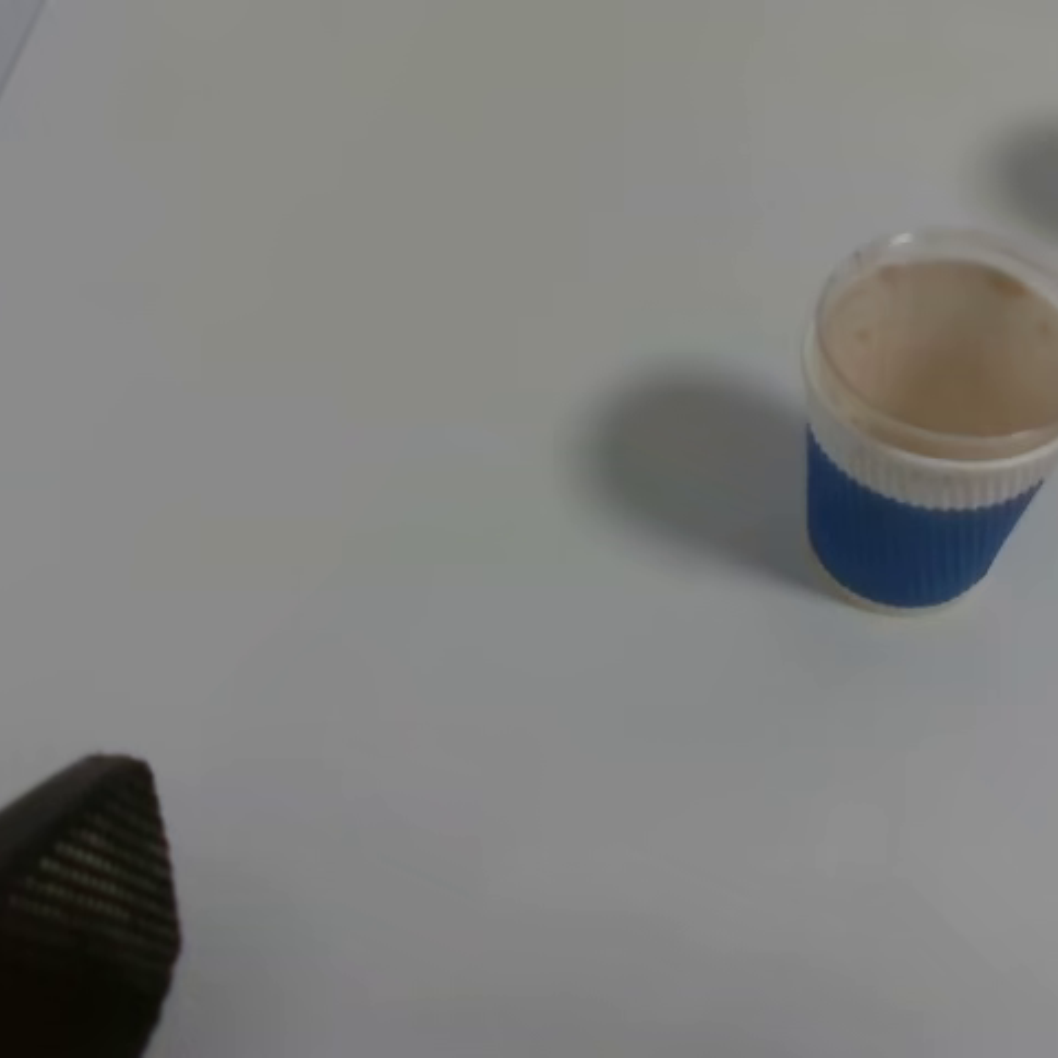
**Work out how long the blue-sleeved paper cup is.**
104 mm

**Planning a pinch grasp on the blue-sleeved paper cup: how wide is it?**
70 mm

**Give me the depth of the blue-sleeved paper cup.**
362 mm

